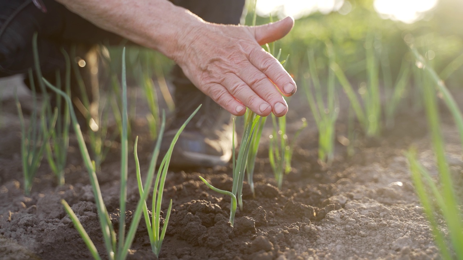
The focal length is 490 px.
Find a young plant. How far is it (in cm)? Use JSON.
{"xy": [102, 210], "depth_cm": 58.5}
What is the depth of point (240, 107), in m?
0.763
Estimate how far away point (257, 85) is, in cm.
75.5
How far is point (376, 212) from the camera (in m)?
0.779
